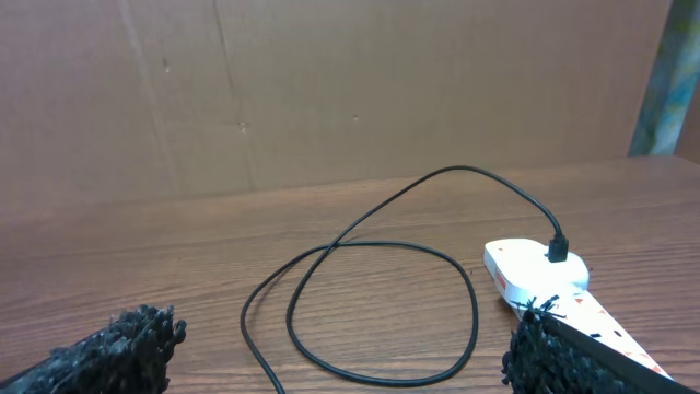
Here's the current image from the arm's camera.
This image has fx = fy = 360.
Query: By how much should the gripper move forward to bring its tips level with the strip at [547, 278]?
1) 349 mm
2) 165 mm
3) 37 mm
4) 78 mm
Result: 2
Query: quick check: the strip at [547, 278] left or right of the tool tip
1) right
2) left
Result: 1
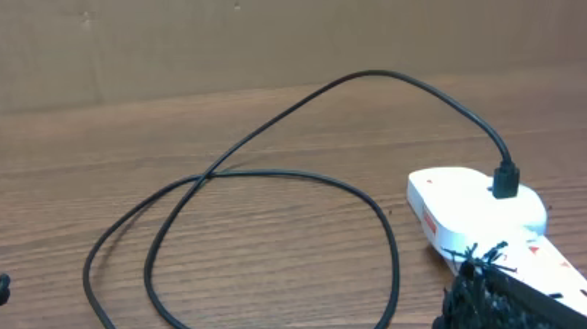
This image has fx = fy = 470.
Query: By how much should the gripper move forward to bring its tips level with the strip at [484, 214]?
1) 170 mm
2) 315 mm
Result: 1
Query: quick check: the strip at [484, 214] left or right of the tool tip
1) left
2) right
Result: 2
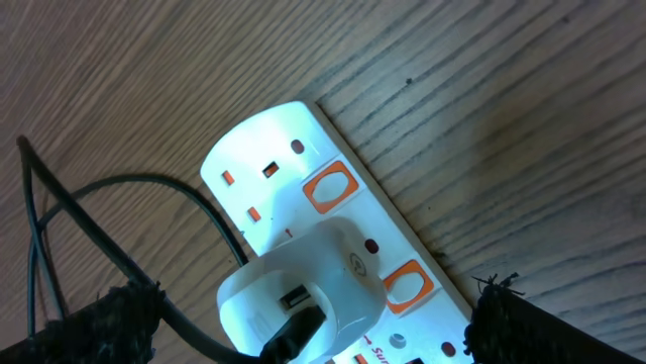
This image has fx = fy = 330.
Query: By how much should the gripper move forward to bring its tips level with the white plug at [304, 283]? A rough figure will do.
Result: 20 mm.
